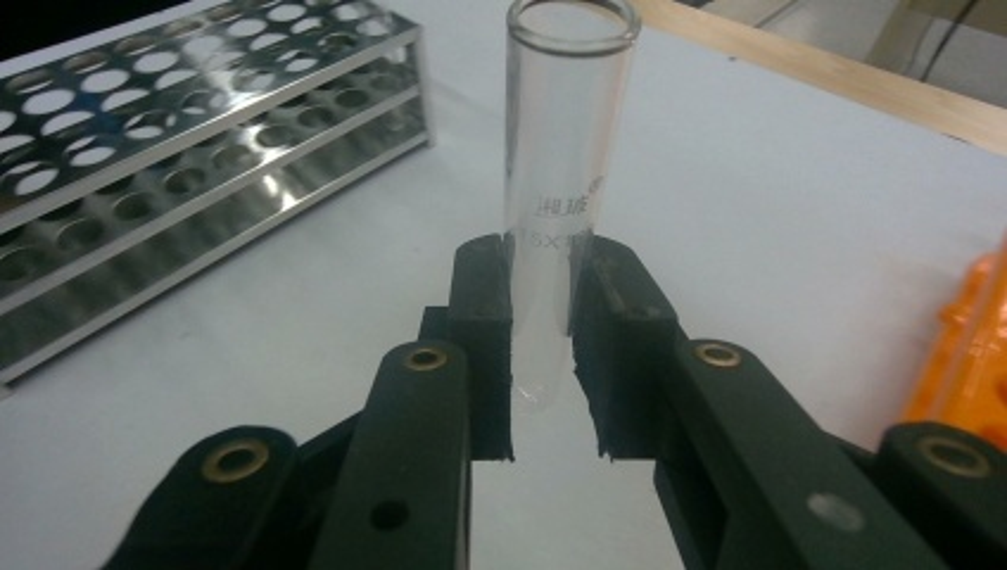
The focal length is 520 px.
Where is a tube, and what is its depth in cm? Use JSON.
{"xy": [568, 138], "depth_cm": 7.0}
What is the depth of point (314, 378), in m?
0.218
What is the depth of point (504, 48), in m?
0.387
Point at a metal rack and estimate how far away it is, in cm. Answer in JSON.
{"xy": [105, 176], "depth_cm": 19.5}
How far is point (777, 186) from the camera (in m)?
0.290
